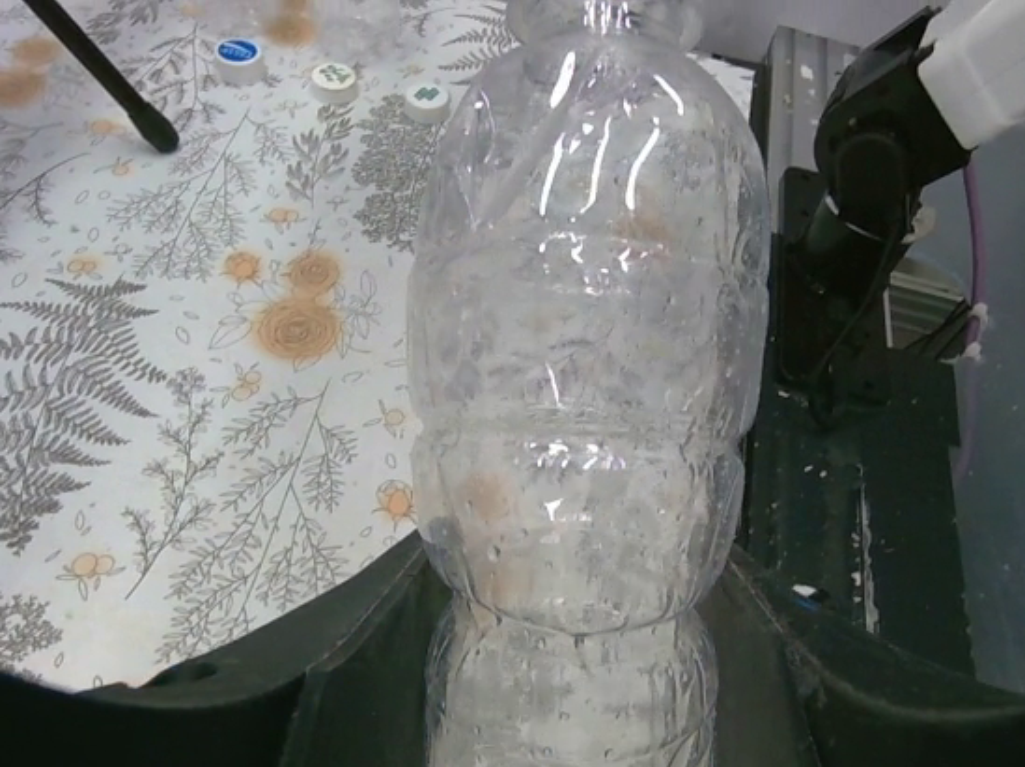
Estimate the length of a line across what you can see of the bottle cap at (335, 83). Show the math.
Real size ≈ 3.0 cm
Endpoints: (310, 83), (357, 83)
Apparent size = 357 - 310 = 47 px
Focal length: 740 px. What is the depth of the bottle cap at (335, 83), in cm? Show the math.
Depth = focal length × real size / apparent size = 740 × 3.0 / 47 = 47.2 cm
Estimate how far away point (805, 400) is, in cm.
43.1
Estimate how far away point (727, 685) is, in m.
0.115
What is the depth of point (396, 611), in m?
0.105
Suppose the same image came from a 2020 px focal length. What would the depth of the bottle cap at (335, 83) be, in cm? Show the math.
Depth = focal length × real size / apparent size = 2020 × 3.0 / 47 = 128.9 cm
